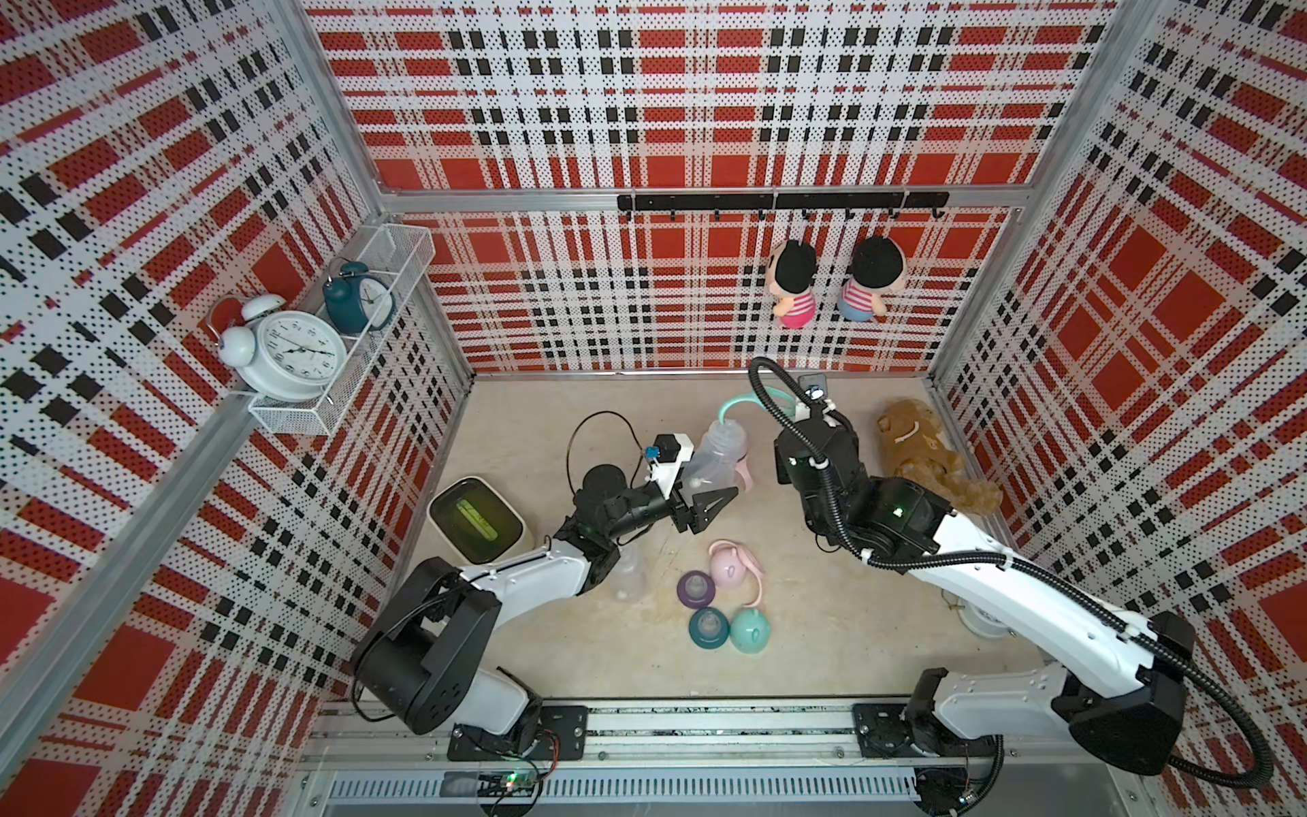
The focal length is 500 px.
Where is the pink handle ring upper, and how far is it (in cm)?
(751, 559), 92.0 cm
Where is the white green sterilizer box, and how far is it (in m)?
(480, 526), 0.918 m
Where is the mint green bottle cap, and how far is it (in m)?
(749, 630), 0.810 m
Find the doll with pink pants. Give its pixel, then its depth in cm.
(793, 264), 95.2 cm
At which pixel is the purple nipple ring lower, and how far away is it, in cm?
(695, 588), 87.9 cm
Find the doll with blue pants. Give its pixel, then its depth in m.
(878, 262), 0.939 m
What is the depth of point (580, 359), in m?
1.274
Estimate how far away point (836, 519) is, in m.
0.483
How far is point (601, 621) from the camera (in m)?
0.863
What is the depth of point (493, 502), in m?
0.942
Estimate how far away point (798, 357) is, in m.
1.279
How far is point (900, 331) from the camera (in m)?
1.198
